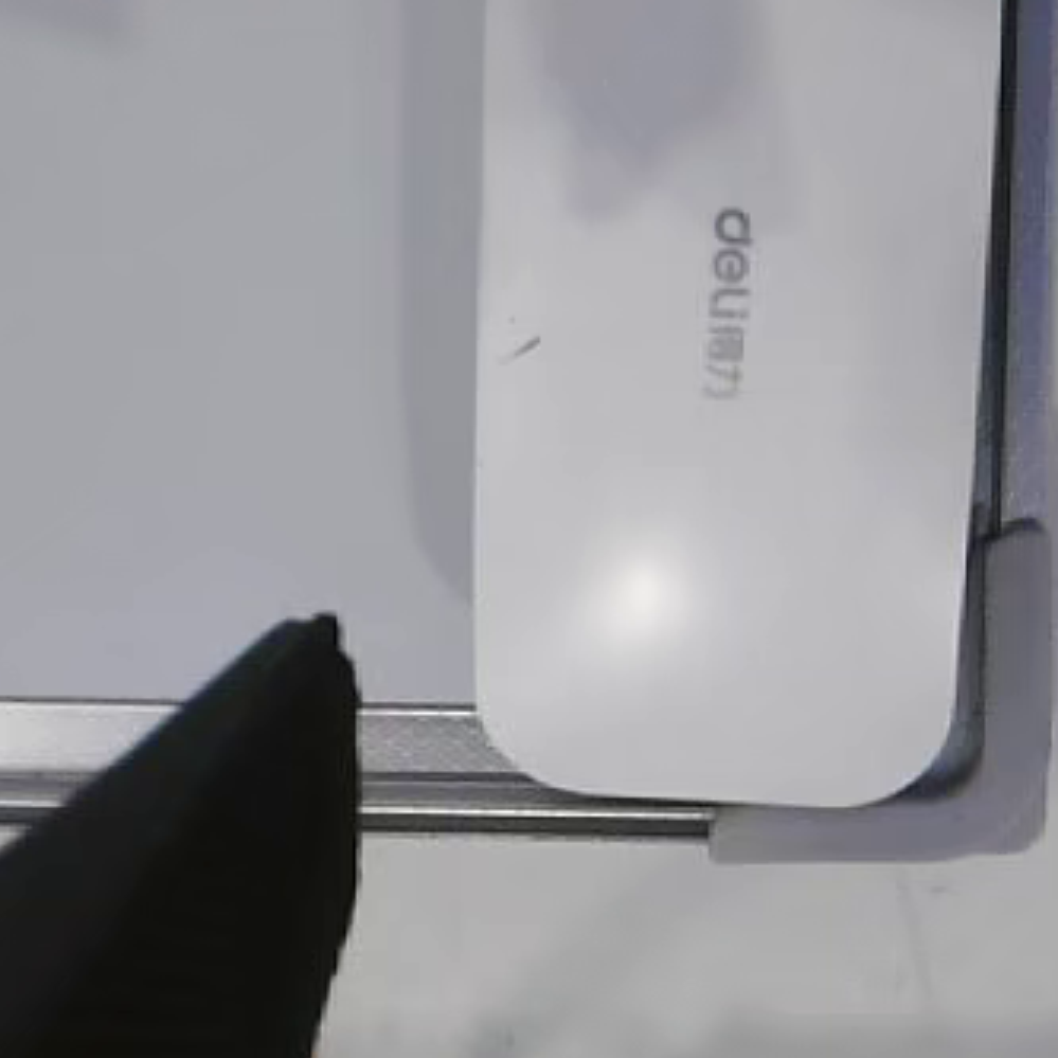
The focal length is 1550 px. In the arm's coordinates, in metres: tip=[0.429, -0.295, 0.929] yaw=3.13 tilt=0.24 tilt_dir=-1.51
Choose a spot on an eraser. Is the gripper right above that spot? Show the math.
Eraser: pixel (738, 268)
Where the gripper would land: (734, 488)
Offset right in the picture ≈ 0.000 m
Offset up in the picture ≈ 0.027 m
Picture right, in the arm's axes = (cos(yaw), sin(yaw)) = (cos(3.13), sin(3.13)) = (-1.000, 0.012)
Picture up, in the arm's axes = (-sin(yaw), cos(yaw)) = (-0.012, -1.000)
Move = offset right × picture right + offset up × picture up = 0.000 × (-1.000, 0.012) + 0.027 × (-0.012, -1.000) = (0.000, -0.027) m
New position = tip + move = (0.429, -0.295) + (0.000, -0.027) = (0.429, -0.322) m
Length of the move = √(0.000² + (-0.027)²) = 0.027 m
Lined up (within 0.02 m)? 0.027 ≥ 0.02, so no
